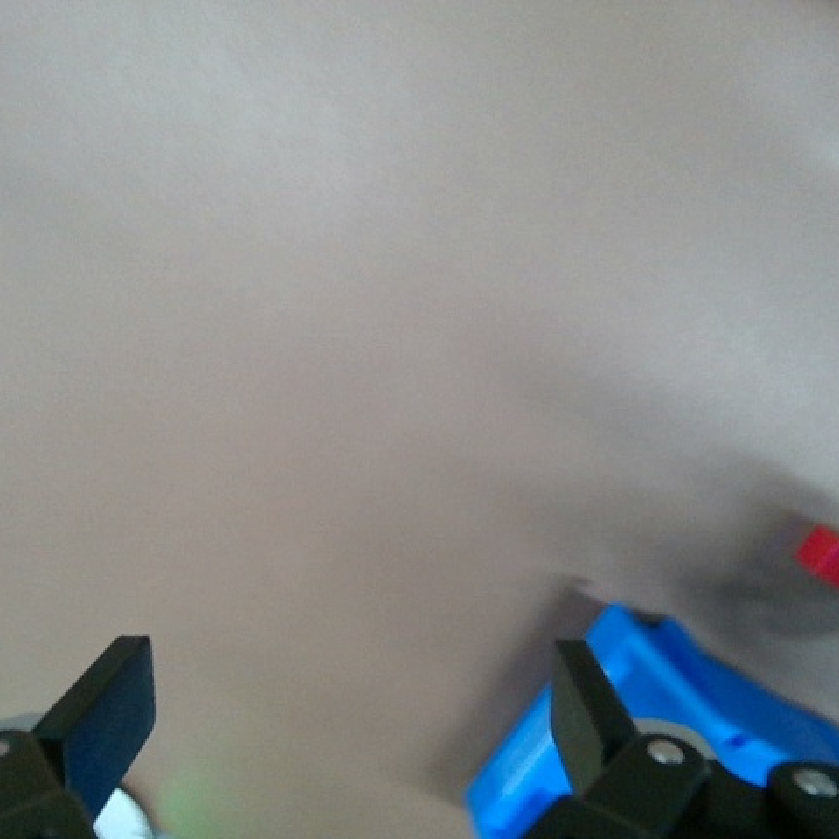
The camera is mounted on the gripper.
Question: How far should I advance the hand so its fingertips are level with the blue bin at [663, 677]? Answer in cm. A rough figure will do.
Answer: Approximately 33 centimeters.

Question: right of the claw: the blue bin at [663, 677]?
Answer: Yes.

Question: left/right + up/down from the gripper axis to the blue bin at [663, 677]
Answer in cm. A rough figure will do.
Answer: Right: 21 centimeters, down: 16 centimeters.

